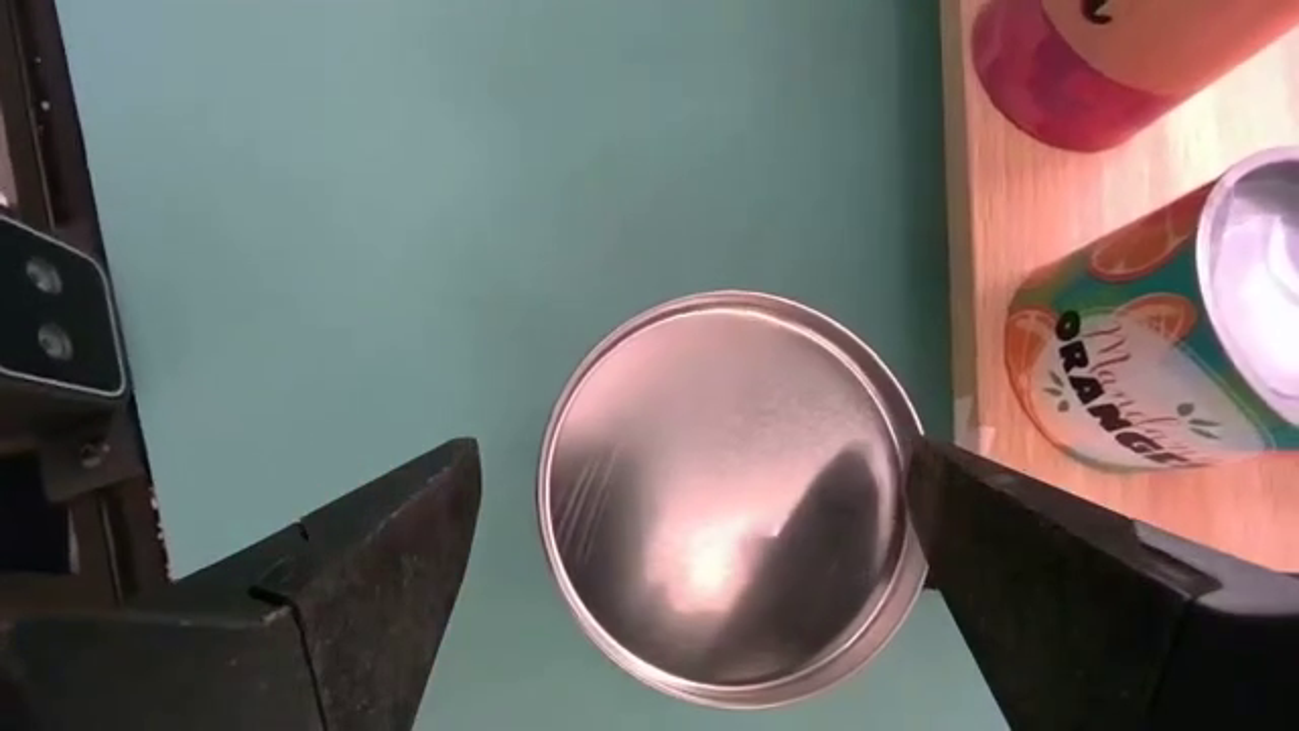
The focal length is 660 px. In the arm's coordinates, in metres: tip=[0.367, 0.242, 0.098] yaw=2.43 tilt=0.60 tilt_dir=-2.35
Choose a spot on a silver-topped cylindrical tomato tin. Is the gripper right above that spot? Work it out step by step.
Silver-topped cylindrical tomato tin: pixel (725, 498)
Spot straight below the gripper: (707, 478)
Gap right in the picture ≈ 0.003 m
Gap up in the picture ≈ -0.004 m
Picture right, in the arm's axes = (cos(yaw), sin(yaw)) = (cos(2.43), sin(2.43)) = (-0.757, 0.653)
Picture up, in the arm's axes = (-sin(yaw), cos(yaw)) = (-0.653, -0.757)
Move = gap right × picture right + gap up × picture up = 0.003 × (-0.757, 0.653) + (-0.004) × (-0.653, -0.757) = (0.000, 0.005) m
Goal = tip + move = (0.367, 0.242) + (0.000, 0.005) = (0.367, 0.247) m
Distance to move = √(0.000² + 0.005²) = 0.005 m
Lined up (within 0.02 m)? 0.005 < 0.02, so yes
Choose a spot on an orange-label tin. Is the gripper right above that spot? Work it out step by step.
Orange-label tin: pixel (1157, 323)
Spot straight below the gripper: (707, 478)
Gap right in the picture ≈ 0.097 m
Gap up in the picture ≈ 0.032 m
Picture right, in the arm's axes = (cos(yaw), sin(yaw)) = (cos(2.43), sin(2.43)) = (-0.757, 0.653)
Picture up, in the arm's axes = (-sin(yaw), cos(yaw)) = (-0.653, -0.757)
Move = gap right × picture right + gap up × picture up = 0.097 × (-0.757, 0.653) + 0.032 × (-0.653, -0.757) = (-0.094, 0.039) m
Goal = tip + move = (0.367, 0.242) + (-0.094, 0.039) = (0.273, 0.281) m
Distance to move = √((-0.094)² + 0.039²) = 0.102 m
Lined up (within 0.02 m)? 0.102 ≥ 0.02, so no
